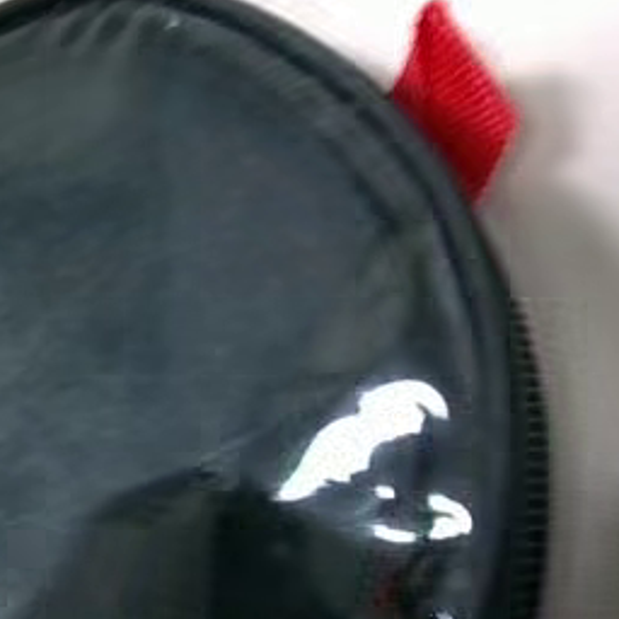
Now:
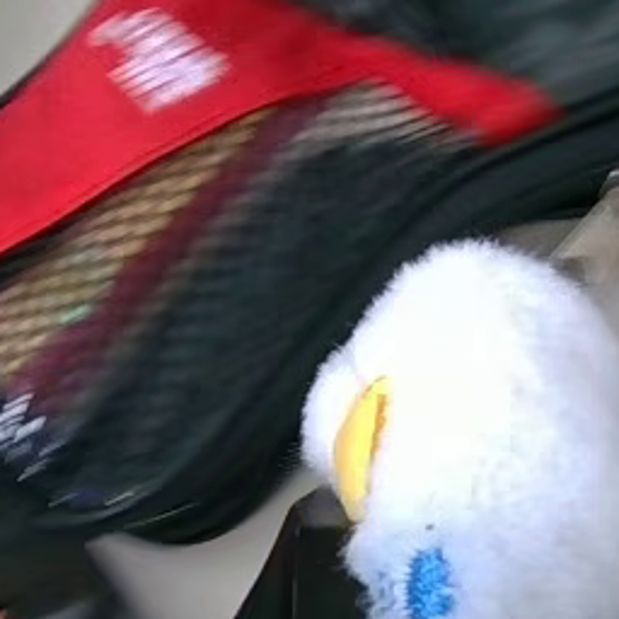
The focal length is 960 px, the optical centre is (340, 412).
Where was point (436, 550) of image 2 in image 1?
moved
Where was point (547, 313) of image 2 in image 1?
moved
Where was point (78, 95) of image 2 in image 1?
out of view
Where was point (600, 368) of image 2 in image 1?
moved
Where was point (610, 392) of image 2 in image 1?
moved
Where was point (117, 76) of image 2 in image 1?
out of view
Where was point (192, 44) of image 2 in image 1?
out of view
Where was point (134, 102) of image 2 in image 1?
out of view
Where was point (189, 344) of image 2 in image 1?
out of view
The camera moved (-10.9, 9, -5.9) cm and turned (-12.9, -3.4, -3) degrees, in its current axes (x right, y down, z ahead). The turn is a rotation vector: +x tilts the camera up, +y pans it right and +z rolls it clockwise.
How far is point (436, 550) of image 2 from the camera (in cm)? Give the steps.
Same point in image 1: it moved, so can't triangulate
Depth: about 6.5 cm
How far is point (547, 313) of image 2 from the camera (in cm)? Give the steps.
Same point in image 1: it moved, so can't triangulate
Depth: about 7.5 cm
